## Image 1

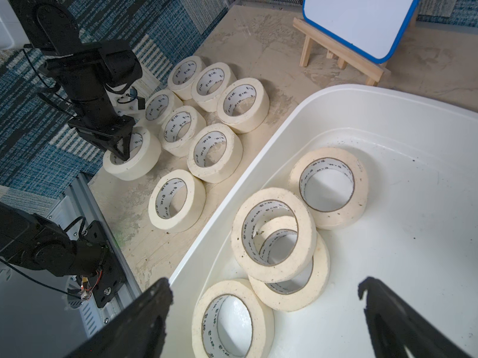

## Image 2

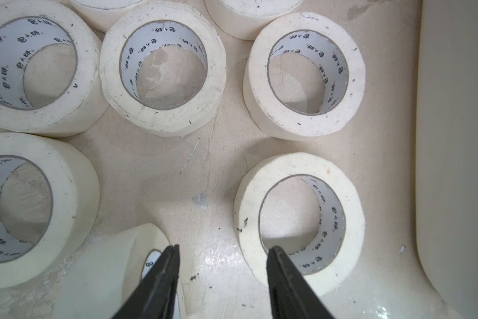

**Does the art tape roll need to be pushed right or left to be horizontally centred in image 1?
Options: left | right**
left

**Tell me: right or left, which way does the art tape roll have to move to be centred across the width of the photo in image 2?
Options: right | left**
right

